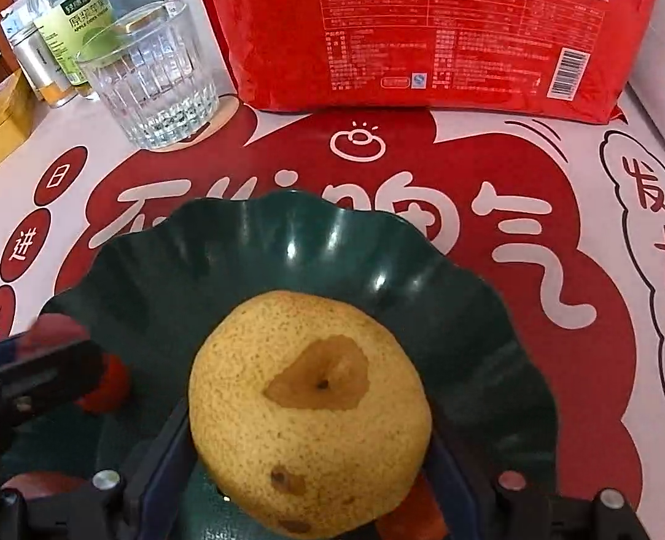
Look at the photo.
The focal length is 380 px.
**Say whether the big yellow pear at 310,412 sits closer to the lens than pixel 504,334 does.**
yes

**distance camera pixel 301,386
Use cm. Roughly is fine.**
about 8 centimeters

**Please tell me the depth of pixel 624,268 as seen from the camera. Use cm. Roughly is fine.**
about 16 centimeters

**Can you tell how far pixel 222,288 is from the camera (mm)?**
about 158 millimeters

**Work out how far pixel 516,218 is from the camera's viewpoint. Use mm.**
about 180 millimeters

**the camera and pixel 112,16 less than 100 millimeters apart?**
no

